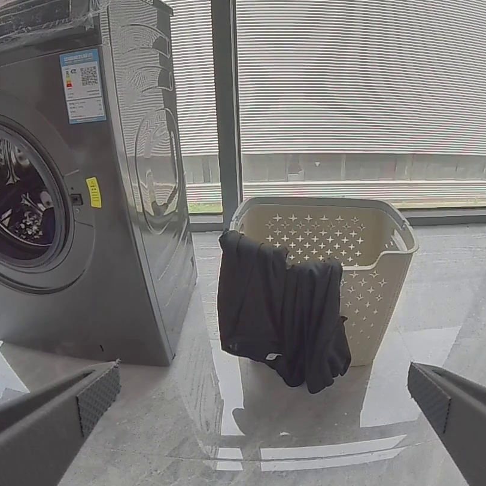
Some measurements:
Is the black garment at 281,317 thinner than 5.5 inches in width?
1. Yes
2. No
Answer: 2. No
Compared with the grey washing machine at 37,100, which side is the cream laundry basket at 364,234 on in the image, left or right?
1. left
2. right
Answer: 2. right
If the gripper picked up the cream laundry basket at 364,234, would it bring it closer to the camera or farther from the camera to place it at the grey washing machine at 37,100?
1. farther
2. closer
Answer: 2. closer
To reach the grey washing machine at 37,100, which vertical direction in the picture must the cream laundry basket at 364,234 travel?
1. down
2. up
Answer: 2. up
